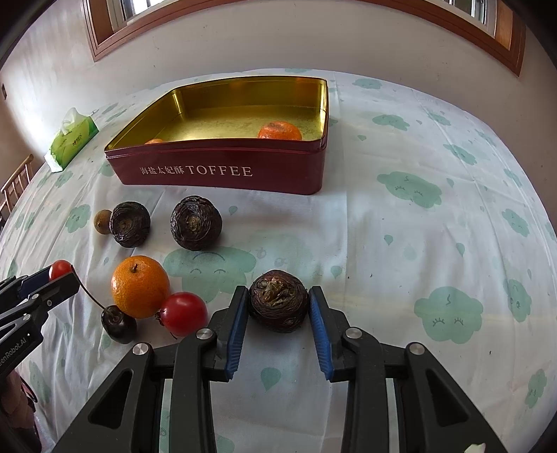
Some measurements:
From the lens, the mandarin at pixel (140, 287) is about 0.10 m away.
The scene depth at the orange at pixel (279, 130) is 0.18 m.
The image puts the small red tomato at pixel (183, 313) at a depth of 0.10 m.
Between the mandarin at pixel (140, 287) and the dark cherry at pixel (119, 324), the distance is 0.03 m.
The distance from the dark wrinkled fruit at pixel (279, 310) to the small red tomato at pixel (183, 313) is 0.05 m.
